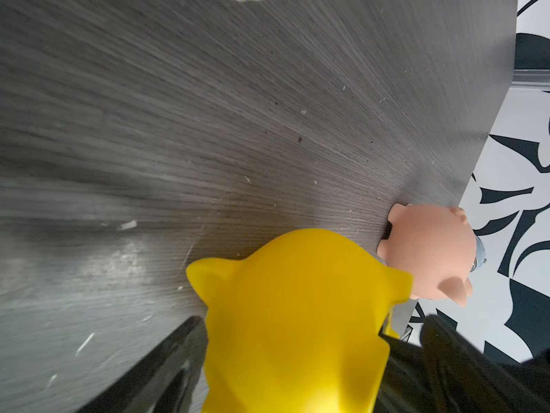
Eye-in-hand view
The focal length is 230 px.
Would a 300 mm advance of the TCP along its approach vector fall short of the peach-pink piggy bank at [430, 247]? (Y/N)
N
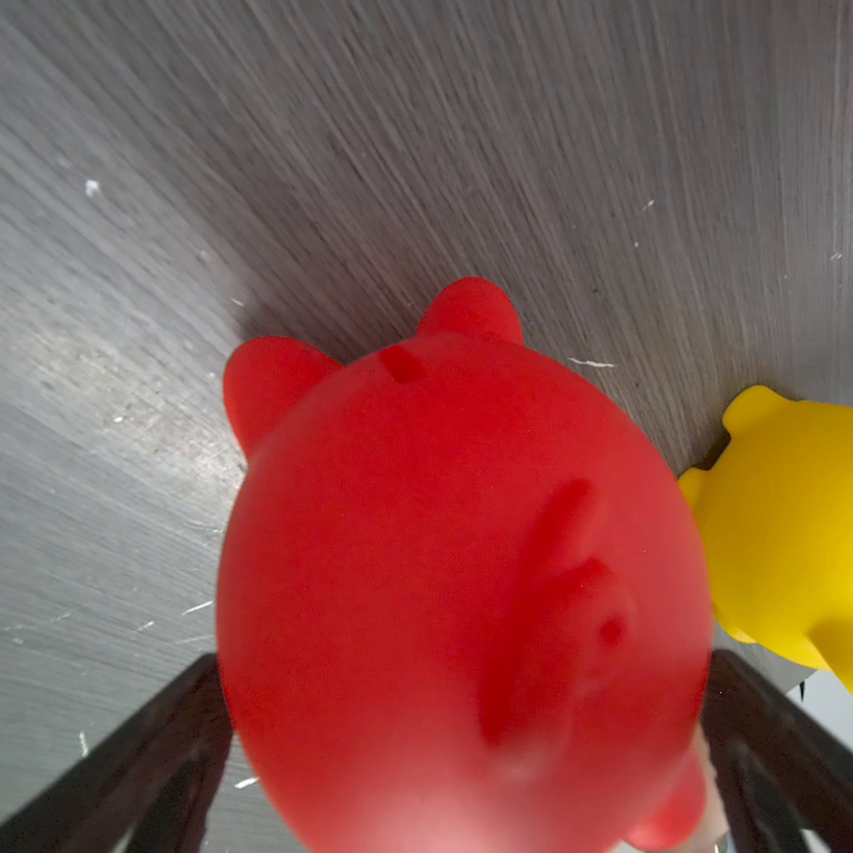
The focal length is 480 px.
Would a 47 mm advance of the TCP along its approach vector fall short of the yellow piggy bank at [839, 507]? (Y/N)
Y
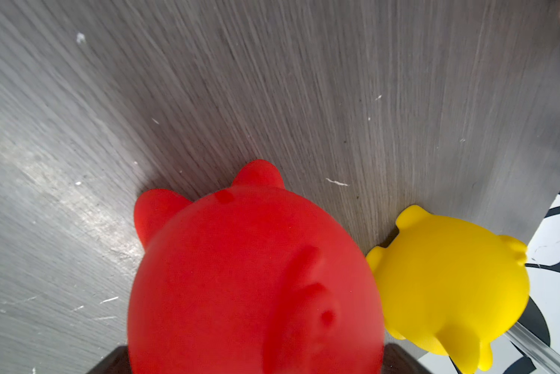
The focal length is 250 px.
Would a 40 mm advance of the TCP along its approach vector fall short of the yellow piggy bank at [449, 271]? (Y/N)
Y
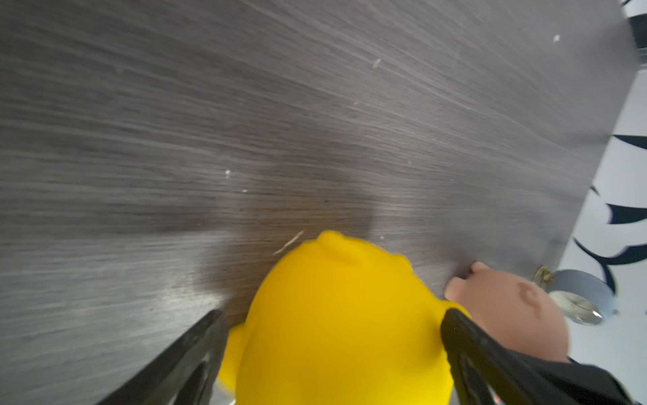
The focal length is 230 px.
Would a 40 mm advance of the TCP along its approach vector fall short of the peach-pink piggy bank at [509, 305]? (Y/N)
Y
